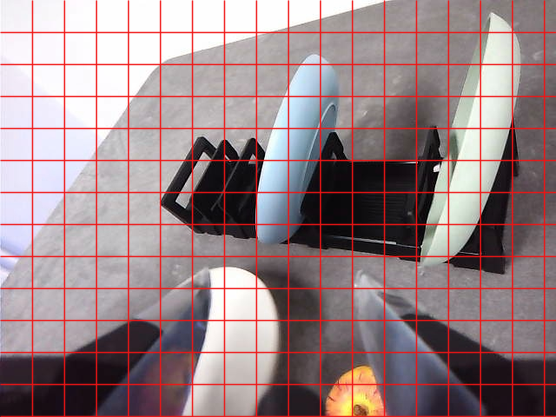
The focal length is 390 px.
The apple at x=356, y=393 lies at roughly 29 centimeters from the camera.
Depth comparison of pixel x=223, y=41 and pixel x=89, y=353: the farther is pixel x=223, y=41.
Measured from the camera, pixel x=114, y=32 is 101 centimeters away.
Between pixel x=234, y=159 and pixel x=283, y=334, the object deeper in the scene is pixel x=234, y=159.
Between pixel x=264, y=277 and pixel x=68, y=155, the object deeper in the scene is pixel x=68, y=155.
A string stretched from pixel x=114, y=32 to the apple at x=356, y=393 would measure 105 centimeters.
